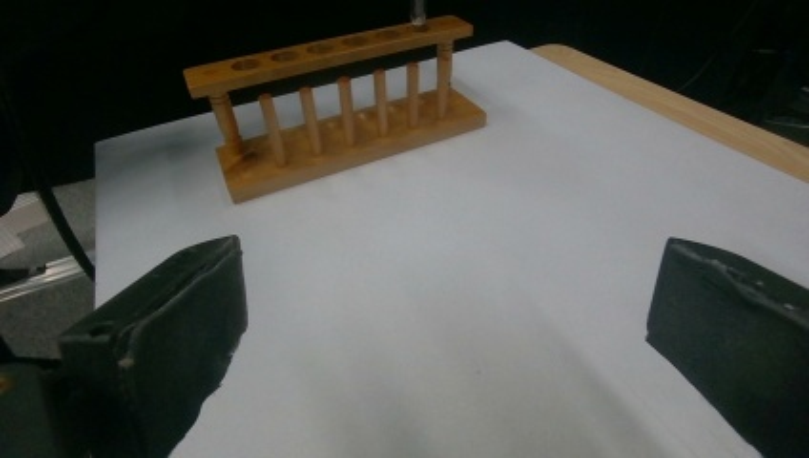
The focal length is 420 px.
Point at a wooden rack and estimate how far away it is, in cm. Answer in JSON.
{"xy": [273, 161], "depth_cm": 34.3}
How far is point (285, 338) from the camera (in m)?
0.238
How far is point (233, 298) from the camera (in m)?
0.081
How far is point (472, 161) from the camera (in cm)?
36.1
